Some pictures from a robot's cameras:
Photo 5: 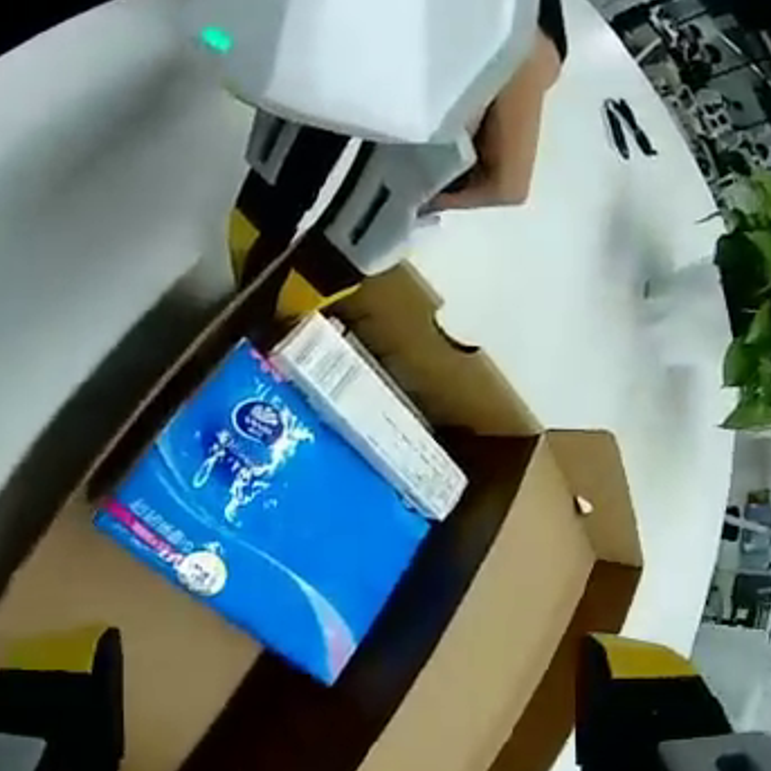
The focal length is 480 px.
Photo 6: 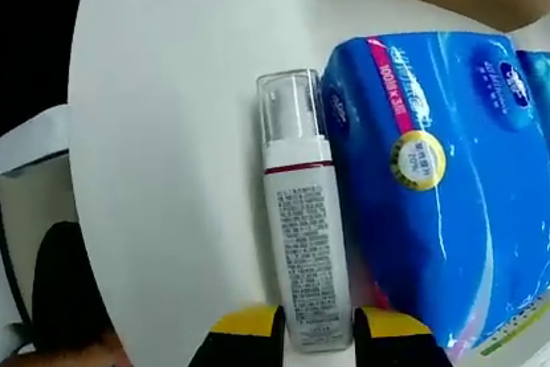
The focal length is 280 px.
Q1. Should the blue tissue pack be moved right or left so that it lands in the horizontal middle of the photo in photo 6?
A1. left

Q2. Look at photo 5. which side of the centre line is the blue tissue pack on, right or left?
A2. left

